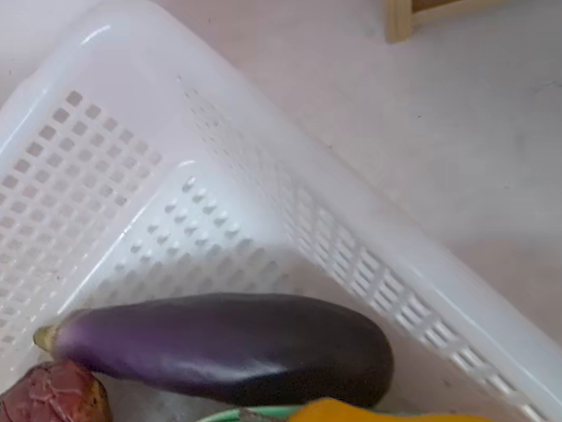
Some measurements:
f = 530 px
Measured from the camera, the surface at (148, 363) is 9.6 in away.
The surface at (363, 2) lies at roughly 12.3 in from the camera.
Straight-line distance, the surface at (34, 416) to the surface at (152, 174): 5.7 in.
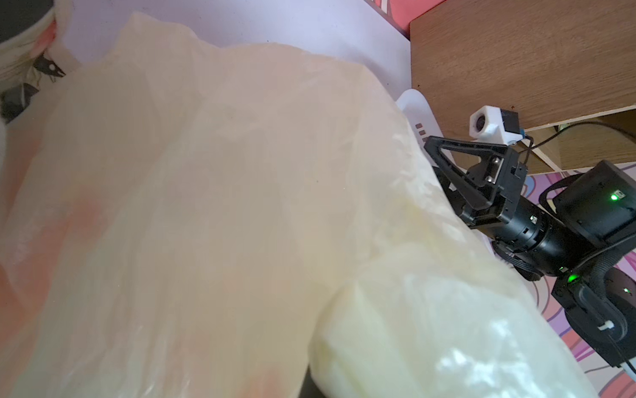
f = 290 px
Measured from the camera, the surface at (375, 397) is 2.9 in away.
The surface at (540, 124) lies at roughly 14.6 in from the camera.
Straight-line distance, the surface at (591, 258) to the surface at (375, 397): 12.6 in.
